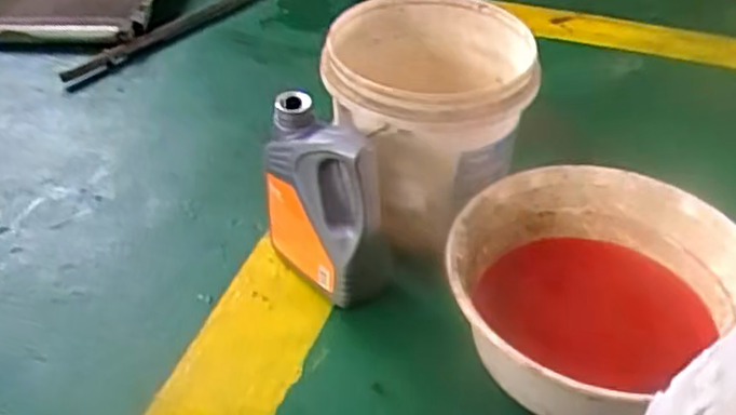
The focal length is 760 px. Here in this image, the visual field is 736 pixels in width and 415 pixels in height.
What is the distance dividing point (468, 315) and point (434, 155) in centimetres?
21.2

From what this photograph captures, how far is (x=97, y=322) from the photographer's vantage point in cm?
92.3

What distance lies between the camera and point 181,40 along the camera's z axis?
4.591 ft

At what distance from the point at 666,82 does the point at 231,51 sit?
2.743ft

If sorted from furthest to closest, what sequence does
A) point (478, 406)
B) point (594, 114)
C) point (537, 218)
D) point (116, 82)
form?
point (594, 114) → point (116, 82) → point (537, 218) → point (478, 406)

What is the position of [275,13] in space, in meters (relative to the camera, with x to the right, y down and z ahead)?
(-0.184, -0.386, 1.511)

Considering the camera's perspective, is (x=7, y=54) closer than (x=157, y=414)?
No

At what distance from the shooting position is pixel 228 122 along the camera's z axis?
125.8cm

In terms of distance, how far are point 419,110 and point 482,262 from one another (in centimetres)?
20.5

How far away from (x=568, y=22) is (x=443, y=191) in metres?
0.706

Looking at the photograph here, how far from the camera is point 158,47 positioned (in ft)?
4.531

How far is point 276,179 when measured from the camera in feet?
2.988

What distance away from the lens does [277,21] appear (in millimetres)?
1471

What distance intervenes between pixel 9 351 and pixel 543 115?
44.13 inches

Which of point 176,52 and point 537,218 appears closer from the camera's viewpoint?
point 537,218

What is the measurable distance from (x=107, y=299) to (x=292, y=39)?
0.668m

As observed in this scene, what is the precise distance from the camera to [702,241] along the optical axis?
91.0cm

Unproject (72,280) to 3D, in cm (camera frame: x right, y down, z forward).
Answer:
(-37.9, 9.4, 97.4)

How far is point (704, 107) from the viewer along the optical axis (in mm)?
1504

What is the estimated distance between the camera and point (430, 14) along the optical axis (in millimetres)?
1023

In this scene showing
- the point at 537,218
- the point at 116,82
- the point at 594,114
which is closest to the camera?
the point at 537,218

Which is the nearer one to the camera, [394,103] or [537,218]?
[394,103]

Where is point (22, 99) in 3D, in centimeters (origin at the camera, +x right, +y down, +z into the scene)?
(-58.7, -18.2, 128.8)
